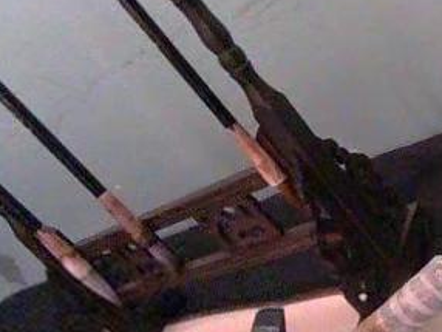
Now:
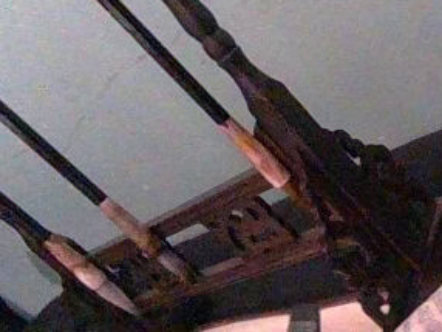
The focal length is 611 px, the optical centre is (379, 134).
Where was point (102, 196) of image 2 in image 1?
[102, 189]
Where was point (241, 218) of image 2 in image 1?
[232, 214]
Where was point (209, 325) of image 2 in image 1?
[184, 317]
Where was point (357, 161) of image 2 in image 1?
[343, 167]
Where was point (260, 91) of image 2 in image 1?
[266, 101]
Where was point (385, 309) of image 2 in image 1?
[363, 297]
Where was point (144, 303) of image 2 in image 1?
[127, 293]
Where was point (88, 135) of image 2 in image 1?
[66, 133]
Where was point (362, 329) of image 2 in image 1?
[336, 319]
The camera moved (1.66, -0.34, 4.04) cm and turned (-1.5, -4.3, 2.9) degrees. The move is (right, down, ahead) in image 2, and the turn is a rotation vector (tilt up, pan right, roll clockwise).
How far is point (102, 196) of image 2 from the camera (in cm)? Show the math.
Match in image 1: (102, 189)
Lens distortion: small
Corrected for the turn = (102, 189) rotated by (1.5, 4.3, -2.9) degrees = (159, 184)
Parallax in x = 159 - 102 = 57 px
Pixels from centre = 159 - 379 = -220 px
Depth = (focal length * move right - pixels from centre * move ahead) / parallax = (611 * 1.66 - (-220) * 4.04) / 57 = (1014.26 - (-888.8)) / 57 = 1903.06 / 57 = 33.4 cm
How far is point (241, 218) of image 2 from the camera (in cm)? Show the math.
Match in image 1: (232, 214)
Lens distortion: small
Corrected for the turn = (232, 214) rotated by (1.5, 4.3, -2.9) degrees = (284, 203)
Parallax in x = 284 - 241 = 43 px
Pixels from centre = 284 - 379 = -95 px
Depth = (focal length * move right - pixels from centre * move ahead) / parallax = (611 * 1.66 - (-95) * 4.04) / 43 = (1014.26 - (-383.8)) / 43 = 1398.06 / 43 = 32.5 cm
